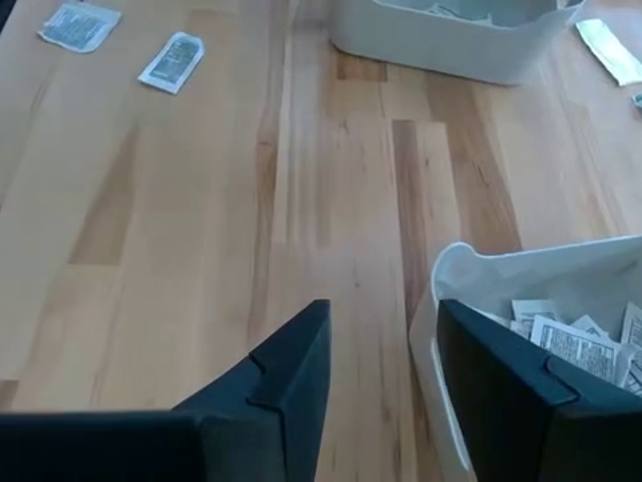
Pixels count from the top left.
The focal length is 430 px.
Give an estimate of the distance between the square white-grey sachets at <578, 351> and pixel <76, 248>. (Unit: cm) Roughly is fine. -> roughly 32 centimeters
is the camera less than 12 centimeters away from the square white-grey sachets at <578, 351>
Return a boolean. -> false
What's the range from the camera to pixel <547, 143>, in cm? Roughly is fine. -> roughly 34 centimeters
